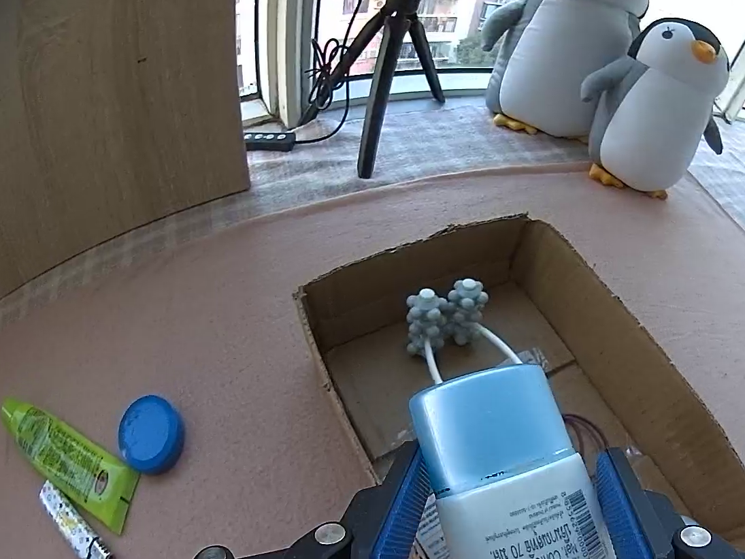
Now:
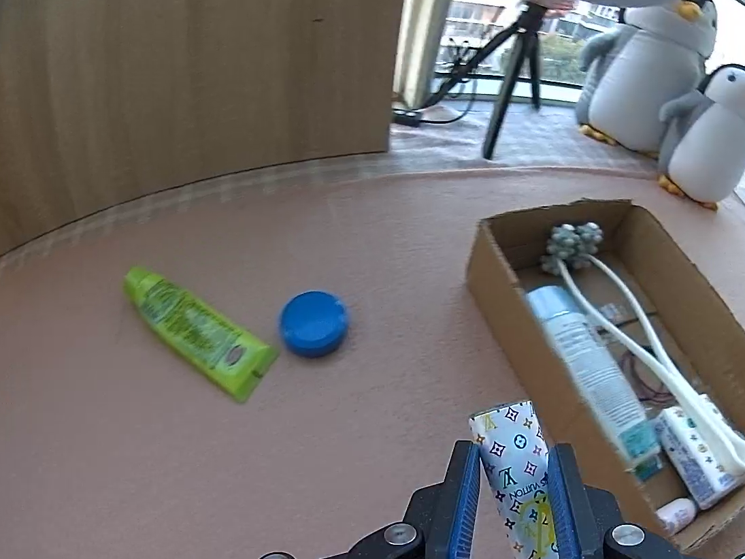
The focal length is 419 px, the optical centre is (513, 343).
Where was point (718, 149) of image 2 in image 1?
[658, 125]
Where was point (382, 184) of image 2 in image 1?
[235, 235]
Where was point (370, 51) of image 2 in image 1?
[204, 80]
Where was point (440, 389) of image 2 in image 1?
[282, 509]
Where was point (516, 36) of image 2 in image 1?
[387, 23]
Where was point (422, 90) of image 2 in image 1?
[297, 105]
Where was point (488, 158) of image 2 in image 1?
[364, 178]
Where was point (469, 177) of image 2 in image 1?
[337, 207]
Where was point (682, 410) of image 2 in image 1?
hidden
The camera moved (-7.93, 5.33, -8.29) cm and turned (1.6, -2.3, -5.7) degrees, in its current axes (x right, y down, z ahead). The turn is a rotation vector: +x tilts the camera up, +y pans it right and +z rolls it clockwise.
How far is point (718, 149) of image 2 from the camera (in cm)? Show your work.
In image 1: (658, 125)
Lens distortion: too large to triangulate
Depth ≈ 44.9 cm
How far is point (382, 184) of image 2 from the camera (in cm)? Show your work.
In image 1: (235, 235)
Lens distortion: too large to triangulate
Depth ≈ 37.4 cm
